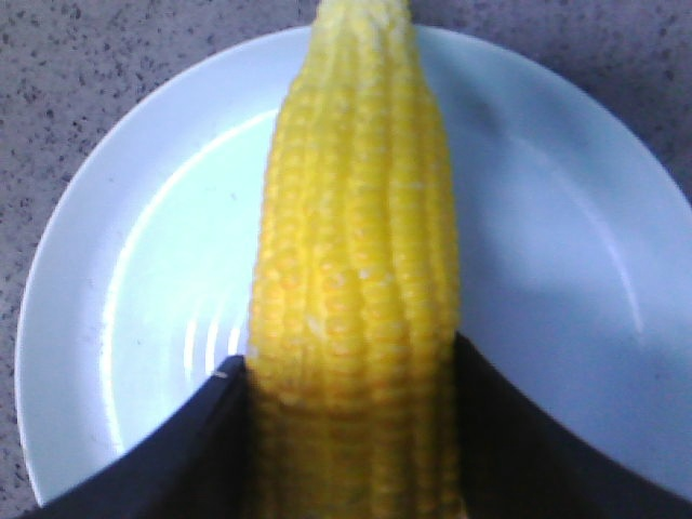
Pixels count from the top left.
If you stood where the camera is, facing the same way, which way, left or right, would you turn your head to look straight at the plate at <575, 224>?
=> right
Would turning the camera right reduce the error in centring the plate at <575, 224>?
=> yes
